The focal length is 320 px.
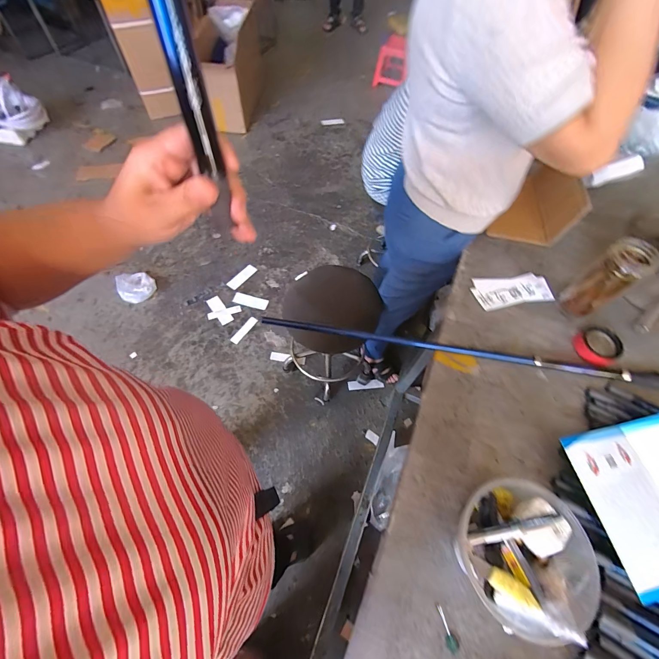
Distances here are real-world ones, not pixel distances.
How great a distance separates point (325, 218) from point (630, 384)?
1712 millimetres

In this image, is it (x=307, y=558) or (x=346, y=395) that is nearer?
(x=307, y=558)

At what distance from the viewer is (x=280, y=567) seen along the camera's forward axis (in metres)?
1.056

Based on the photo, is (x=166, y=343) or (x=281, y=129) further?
(x=281, y=129)

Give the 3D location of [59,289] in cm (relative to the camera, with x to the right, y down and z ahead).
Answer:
(-28.3, -4.2, 33.7)

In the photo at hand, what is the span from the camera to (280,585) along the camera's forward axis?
1.057 meters

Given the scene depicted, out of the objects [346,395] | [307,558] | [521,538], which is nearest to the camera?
[521,538]

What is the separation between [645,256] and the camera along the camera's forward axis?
58.4 cm

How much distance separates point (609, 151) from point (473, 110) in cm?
20.8

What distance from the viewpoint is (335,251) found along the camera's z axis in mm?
1869

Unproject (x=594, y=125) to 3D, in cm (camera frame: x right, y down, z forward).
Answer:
(34.3, -26.4, 41.7)

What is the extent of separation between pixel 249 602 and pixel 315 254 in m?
1.582

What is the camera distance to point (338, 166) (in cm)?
221.8

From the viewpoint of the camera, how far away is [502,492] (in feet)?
1.485

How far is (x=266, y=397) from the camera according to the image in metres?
1.403

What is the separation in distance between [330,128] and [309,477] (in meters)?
2.442

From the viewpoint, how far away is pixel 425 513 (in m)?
0.495

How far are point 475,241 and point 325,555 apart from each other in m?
1.128

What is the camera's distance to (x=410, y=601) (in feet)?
1.453

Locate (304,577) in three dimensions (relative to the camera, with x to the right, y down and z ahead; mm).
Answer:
(-84, 845, 1097)

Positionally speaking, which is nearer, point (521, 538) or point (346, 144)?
point (521, 538)

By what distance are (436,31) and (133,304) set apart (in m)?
1.588

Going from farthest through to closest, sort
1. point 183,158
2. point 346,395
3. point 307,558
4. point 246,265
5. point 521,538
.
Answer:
point 246,265, point 346,395, point 307,558, point 521,538, point 183,158
